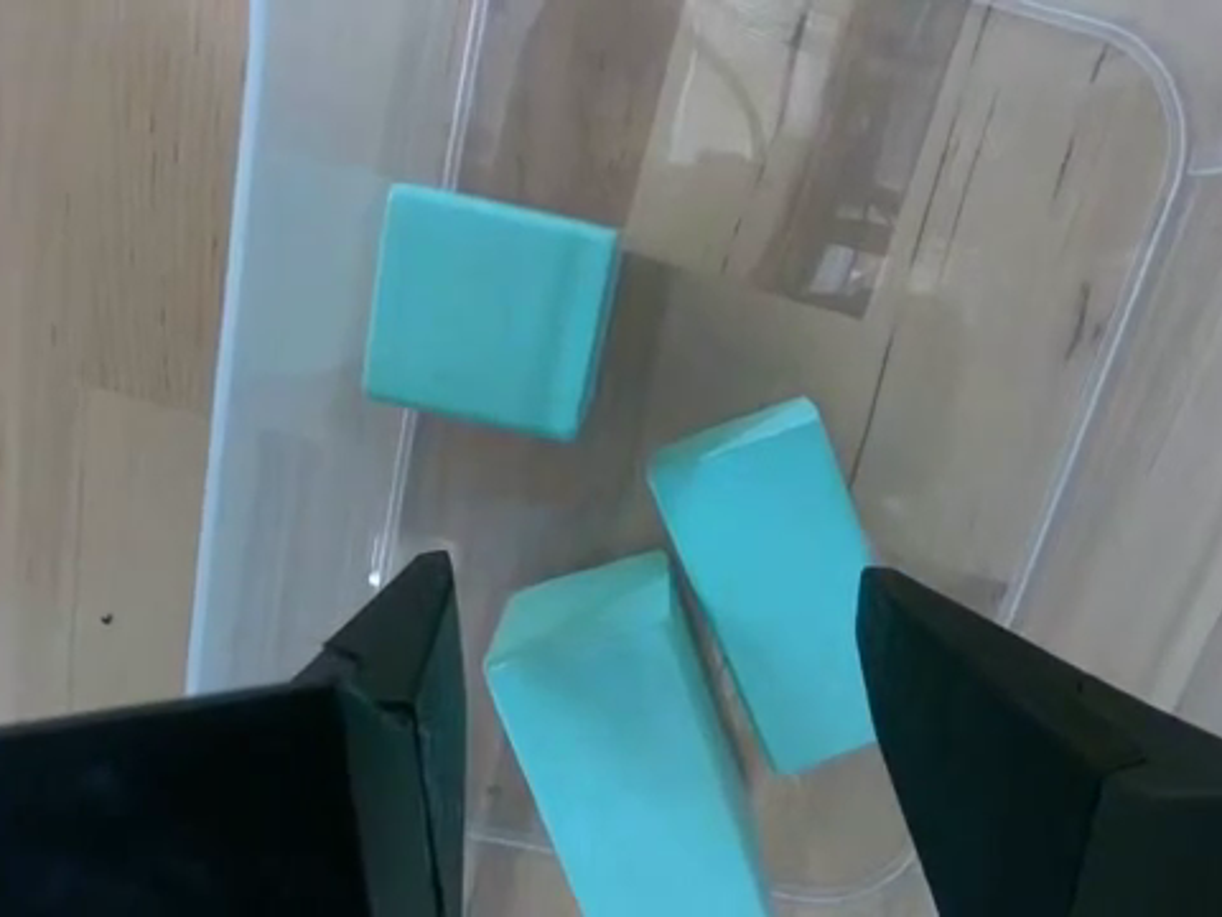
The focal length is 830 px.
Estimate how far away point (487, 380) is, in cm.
11.3
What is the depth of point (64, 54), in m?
0.129
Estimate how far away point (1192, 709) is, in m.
0.163
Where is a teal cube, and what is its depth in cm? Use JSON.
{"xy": [495, 281], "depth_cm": 10.8}
